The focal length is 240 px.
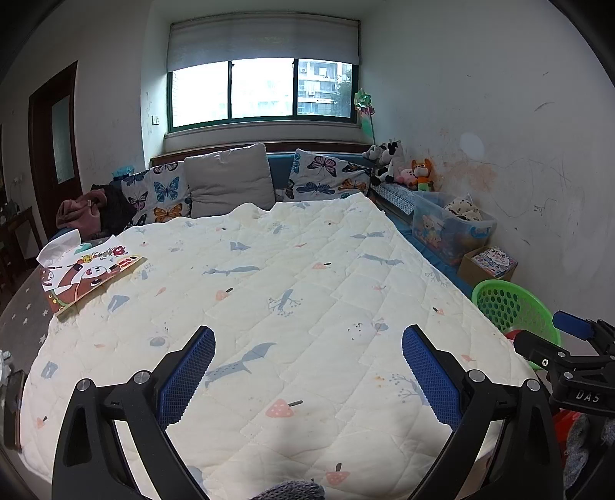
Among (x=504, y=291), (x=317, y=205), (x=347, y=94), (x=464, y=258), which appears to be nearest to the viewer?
(x=504, y=291)

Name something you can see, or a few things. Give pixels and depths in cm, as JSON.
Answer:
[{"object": "white quilt", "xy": [288, 292], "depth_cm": 36.7}]

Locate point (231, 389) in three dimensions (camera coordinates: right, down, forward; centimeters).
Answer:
(-8.2, 13.8, 22.2)

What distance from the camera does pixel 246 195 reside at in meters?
1.532

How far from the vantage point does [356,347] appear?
277 millimetres

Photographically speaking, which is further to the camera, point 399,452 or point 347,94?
point 347,94

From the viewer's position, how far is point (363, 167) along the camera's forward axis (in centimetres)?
168.3

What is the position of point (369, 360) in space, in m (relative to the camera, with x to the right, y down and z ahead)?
(0.076, 0.118, 0.259)

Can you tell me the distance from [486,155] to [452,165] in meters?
0.282

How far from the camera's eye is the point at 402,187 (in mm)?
1466

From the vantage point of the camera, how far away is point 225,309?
1.085ft

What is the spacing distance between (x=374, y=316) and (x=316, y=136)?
2334 mm

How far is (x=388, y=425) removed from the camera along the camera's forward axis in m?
0.185

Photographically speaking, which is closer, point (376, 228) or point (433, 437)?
point (433, 437)

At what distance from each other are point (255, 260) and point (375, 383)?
1.010ft

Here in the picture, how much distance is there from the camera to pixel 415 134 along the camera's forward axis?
1.432m

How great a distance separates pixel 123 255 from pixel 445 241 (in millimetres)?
1246

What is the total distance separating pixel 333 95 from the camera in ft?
7.014
